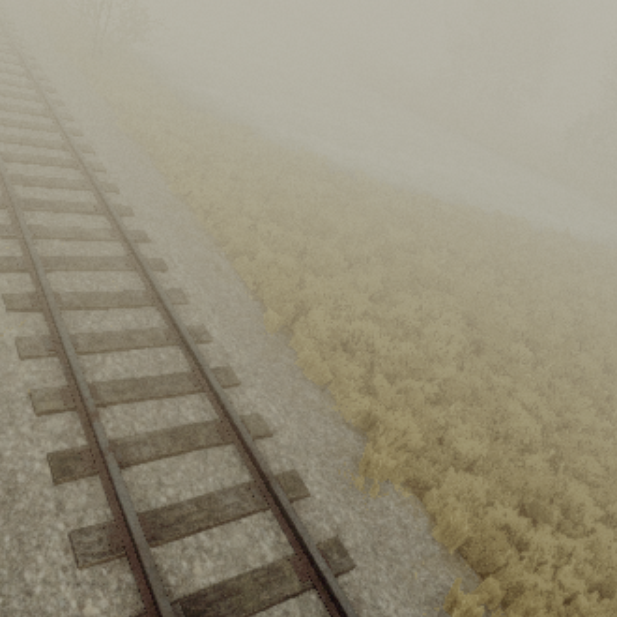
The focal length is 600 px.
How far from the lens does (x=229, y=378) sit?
8.83m

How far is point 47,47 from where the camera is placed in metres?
20.8

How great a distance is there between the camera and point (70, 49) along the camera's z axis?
2068 centimetres

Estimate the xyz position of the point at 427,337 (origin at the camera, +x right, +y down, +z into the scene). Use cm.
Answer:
(252, 55, 1241)

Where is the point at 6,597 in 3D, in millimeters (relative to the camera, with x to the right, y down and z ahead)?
(-2463, 2356, 5933)

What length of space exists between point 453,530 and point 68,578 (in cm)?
440

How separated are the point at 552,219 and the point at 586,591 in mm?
21658

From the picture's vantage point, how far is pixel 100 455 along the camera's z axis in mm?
7123

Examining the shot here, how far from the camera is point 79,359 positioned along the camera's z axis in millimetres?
8383

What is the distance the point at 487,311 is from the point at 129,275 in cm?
810

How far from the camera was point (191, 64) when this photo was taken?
29.0 metres

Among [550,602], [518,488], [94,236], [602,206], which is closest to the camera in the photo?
[550,602]

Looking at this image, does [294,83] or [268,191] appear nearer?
[268,191]

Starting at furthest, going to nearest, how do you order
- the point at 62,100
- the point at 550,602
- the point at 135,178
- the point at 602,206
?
the point at 602,206 > the point at 62,100 > the point at 135,178 > the point at 550,602

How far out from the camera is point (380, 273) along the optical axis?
47.0 feet

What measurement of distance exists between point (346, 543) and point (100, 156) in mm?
10548

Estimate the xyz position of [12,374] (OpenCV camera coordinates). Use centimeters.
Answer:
(-339, 69, 785)

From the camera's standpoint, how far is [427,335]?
40.7 ft

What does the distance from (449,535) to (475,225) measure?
13.1 metres

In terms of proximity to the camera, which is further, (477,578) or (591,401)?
(591,401)
